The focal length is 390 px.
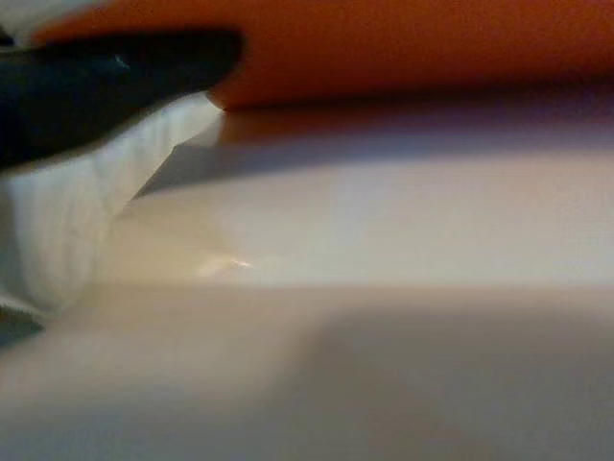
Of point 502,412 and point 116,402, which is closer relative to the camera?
point 502,412

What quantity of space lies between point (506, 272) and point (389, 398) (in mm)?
48

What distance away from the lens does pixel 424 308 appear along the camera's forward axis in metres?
0.105

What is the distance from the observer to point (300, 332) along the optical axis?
0.109m

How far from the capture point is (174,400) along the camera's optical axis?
105mm

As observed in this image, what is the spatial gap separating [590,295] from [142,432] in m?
0.124

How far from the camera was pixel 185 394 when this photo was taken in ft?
0.345

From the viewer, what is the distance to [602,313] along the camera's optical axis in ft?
0.315

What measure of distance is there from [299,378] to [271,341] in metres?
0.014

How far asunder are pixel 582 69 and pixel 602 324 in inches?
3.50

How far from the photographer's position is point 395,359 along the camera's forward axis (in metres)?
0.099

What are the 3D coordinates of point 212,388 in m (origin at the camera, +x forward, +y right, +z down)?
(0.105, -0.025, 0.044)

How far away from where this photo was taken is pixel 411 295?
0.109 metres

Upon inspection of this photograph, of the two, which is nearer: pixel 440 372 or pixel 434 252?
pixel 440 372

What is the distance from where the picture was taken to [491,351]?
0.313ft

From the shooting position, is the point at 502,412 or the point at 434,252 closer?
the point at 502,412

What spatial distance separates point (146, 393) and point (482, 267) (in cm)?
10.2

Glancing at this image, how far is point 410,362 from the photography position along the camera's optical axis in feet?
0.321

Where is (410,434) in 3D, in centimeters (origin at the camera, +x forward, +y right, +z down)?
(8.9, 2.4, 4.8)

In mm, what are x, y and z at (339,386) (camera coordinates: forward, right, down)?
(98, 9, 41)

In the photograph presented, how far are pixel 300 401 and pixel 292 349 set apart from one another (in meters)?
0.014
